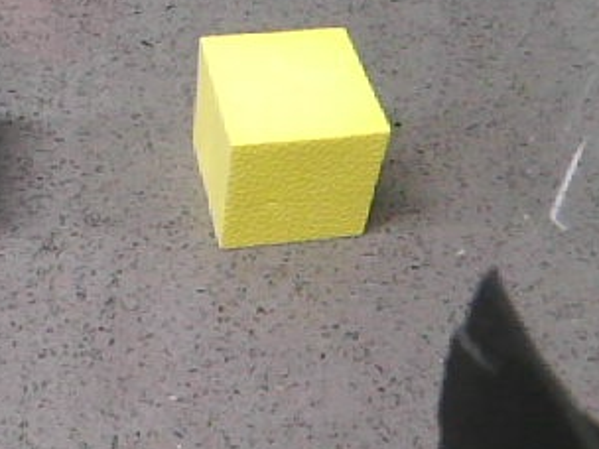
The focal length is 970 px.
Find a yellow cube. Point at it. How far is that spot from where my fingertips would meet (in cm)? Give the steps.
Where the fingertips would meet: pixel (195, 418), depth ≈ 11.7 cm
Yellow cube: pixel (292, 127), depth ≈ 34.9 cm
Ahead = object depth − fingertip depth = 34.9 − 11.7 = 23.2 cm
Right of the fingertips ≈ 4.1 cm
Down from the fingertips ≈ -4.1 cm
Straight-line distance = √(ahead² + right² + down²) = √(23.2² + 4.1² + (-4.1)²) = 23.9 cm
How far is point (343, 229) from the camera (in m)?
0.387
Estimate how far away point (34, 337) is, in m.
0.353
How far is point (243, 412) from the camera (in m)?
0.335
